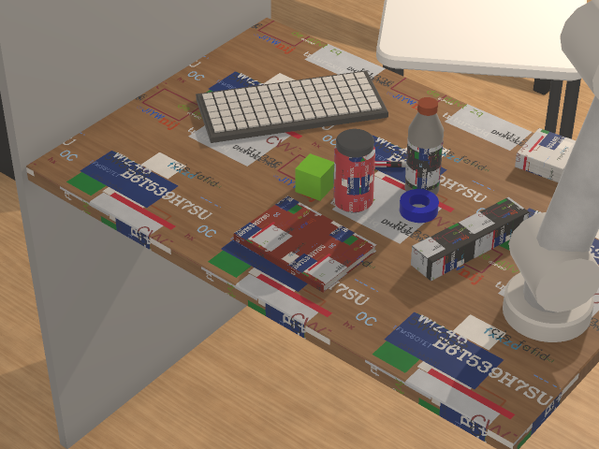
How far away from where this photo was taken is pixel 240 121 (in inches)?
87.87

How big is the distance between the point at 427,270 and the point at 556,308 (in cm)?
21.0

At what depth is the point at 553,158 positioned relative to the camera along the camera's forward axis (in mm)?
2131

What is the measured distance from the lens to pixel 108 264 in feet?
8.022

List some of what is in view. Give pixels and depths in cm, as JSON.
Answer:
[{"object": "book", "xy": [305, 243], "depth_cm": 199.7}, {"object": "block", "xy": [314, 177], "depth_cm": 207.2}]

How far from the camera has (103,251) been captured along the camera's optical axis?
2.418 m

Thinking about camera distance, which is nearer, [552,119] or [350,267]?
[350,267]

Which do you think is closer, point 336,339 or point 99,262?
point 336,339

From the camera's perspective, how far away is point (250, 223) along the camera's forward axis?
80.08 inches

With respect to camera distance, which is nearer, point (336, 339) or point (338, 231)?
point (336, 339)

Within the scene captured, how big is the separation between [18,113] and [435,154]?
25.43 inches

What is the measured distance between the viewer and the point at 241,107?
2.267 m

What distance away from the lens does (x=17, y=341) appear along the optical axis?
9.221 ft

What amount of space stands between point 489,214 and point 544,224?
21.6cm

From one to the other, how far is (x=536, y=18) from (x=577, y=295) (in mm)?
1231

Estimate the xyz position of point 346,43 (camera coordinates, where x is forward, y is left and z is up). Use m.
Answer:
(3.701, -0.129, 0.493)

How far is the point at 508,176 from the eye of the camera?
214.3cm

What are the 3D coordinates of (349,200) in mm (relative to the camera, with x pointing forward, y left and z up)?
(2051, -76, 36)
